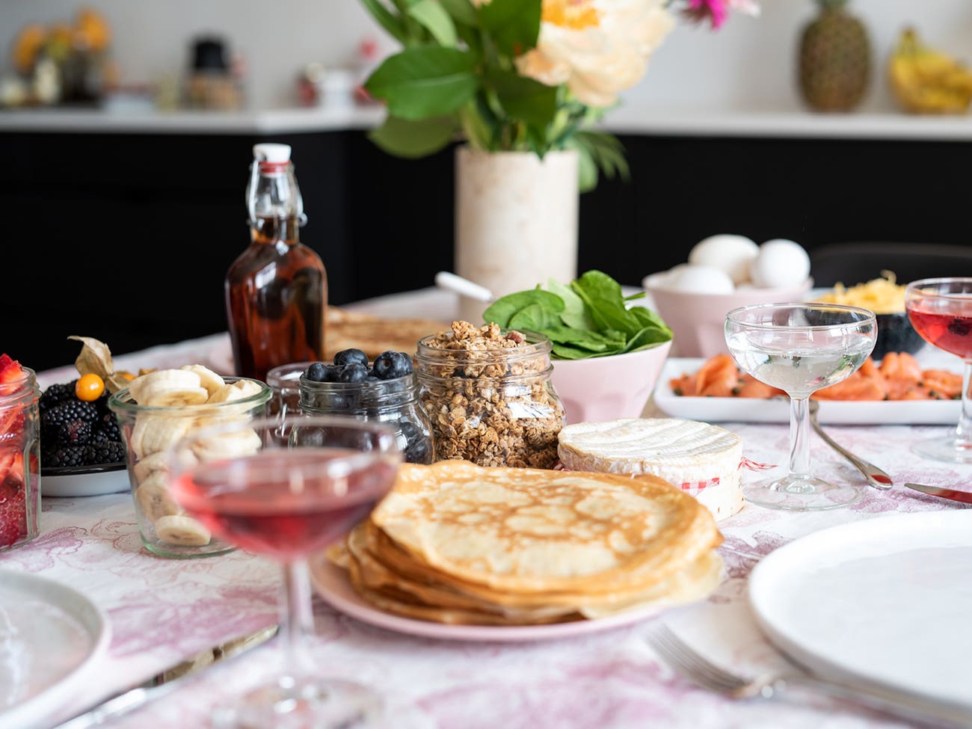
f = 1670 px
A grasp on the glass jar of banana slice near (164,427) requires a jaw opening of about 3.0in.
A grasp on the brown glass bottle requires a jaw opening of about 2.9in.
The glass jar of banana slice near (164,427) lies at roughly 37.1in from the camera.
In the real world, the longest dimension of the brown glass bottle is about 6.6in.
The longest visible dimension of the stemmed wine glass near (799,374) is 5.1in.
